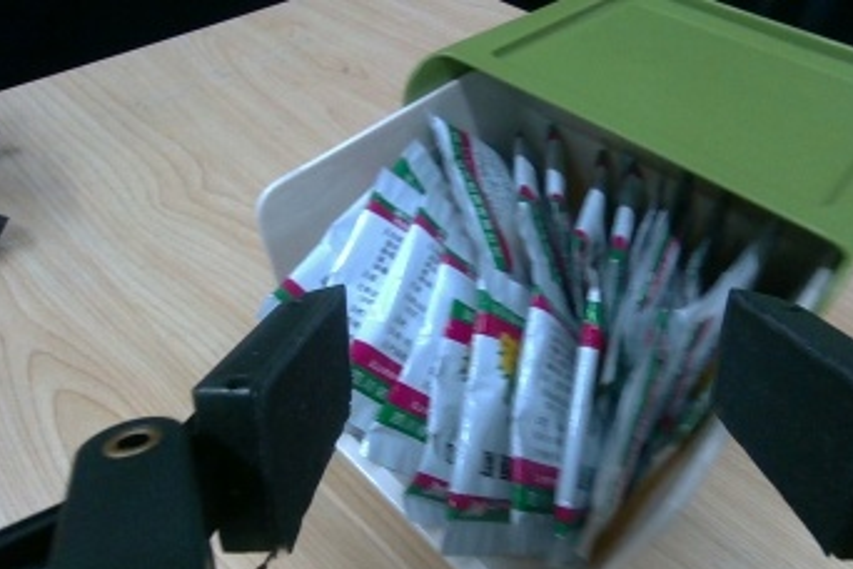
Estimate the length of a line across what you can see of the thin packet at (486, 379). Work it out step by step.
True size ≈ 7.9 cm
Edge pixels: (478, 551), (492, 272)
Size in the image = √((492 − 478)² + (551 − 272)²) = 279 px
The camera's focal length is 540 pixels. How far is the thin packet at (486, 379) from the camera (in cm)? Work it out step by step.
Distance = focal length × true size ÷ size in the image = 540 × 7.9 ÷ 279 = 15.3 cm
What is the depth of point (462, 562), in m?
0.15
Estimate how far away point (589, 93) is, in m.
0.18
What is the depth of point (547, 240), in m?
0.18
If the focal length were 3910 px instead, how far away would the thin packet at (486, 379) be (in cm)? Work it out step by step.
Distance = focal length × true size ÷ size in the image = 3910 × 7.9 ÷ 279 = 110.7 cm
